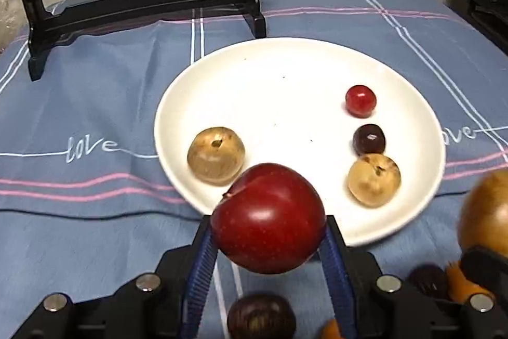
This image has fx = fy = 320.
Toward which side of the frame must the pear be moved to get to the white plate @ (267, 72)? Say left or right. -> left
To place the small red fruit @ (359, 100) at the red apple, which direction across the image would it travel, left or right? -> left
Can you tell whether the red apple is farther from the camera or closer to it than the small red fruit @ (359, 100)? -> closer
With the pear as the fixed target, is the small red fruit @ (359, 100) moved down or up in the image? -> down
Given a 0.081 m finger opening, is the red apple too wide? True or false? -> false
With respect to the image's vertical axis, is the pear displaced down or up from the white plate @ (267, 72)? -> down
